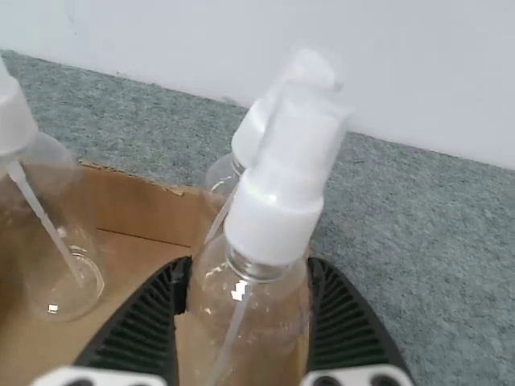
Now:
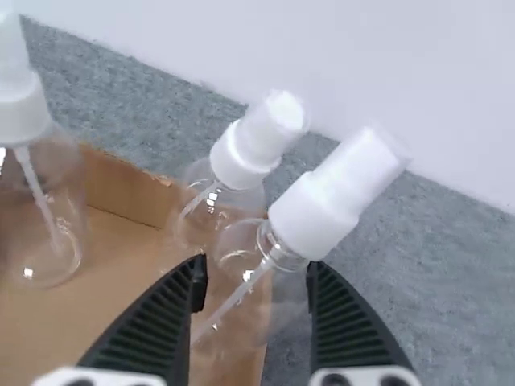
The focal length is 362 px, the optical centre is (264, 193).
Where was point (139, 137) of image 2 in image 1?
[170, 158]
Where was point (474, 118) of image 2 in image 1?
out of view
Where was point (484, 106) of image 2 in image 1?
out of view
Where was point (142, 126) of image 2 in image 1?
[172, 147]
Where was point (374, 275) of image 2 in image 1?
[437, 269]
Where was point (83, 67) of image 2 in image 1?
[108, 100]
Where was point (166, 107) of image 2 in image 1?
[193, 126]
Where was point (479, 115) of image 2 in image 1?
out of view
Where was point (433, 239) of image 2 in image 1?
[494, 223]
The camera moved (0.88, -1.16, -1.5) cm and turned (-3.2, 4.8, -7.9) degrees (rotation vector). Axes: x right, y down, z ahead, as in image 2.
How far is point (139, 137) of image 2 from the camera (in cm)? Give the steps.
Same point in image 1: (170, 158)
Lens distortion: small
Corrected for the turn = (170, 158) rotated by (3.2, -4.8, 7.9) degrees = (143, 121)
Disparity in y = 121 - 137 = -16 px
Pixels from centre = 121 - 193 = -72 px
Depth = (focal length * move down - pixels from centre * move ahead) / disparity = (362 * (-1.16) - (-72) * (-1.5)) / (-16) = (-419.92 - 108) / (-16) = -527.92 / (-16) = 33.0 cm
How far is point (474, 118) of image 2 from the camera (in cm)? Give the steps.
Same point in image 1: out of view, so can't triangulate
Depth by eye: about 39.7 cm
